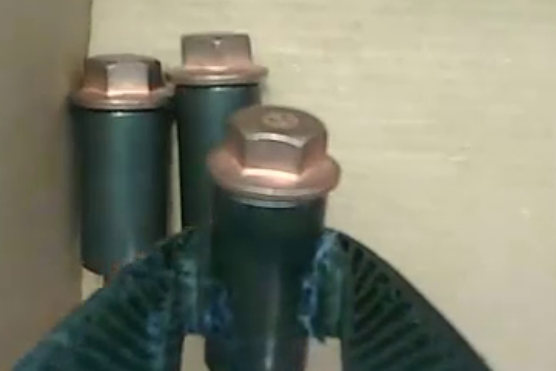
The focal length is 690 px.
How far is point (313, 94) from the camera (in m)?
0.157
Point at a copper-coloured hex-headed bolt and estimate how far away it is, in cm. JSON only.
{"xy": [117, 80], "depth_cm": 13.7}
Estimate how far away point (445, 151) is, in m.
0.159
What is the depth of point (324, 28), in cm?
15.5
